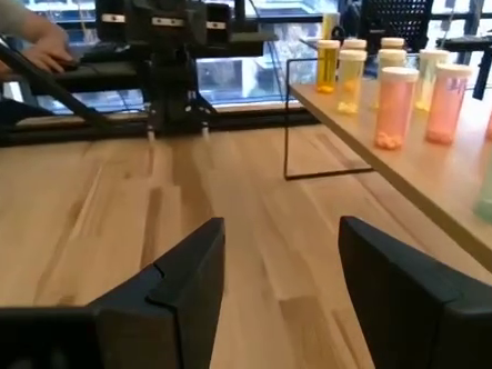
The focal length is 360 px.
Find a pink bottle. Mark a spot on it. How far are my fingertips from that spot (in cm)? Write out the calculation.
Where the fingertips would meet: pixel (288, 231), depth ≈ 10.9 cm
Pink bottle: pixel (452, 73), depth ≈ 27.3 cm
Forward = object depth − fingertip depth = 27.3 − 10.9 = 16.4 cm
Right of the fingertips ≈ 14.1 cm
Down from the fingertips ≈ -9.1 cm
Straight-line distance = √(forward² + right² + down²) = √(16.4² + 14.1² + (-9.1)²) = 23.5 cm
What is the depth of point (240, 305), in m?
0.335
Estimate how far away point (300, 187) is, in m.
0.538
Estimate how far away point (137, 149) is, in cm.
66.6
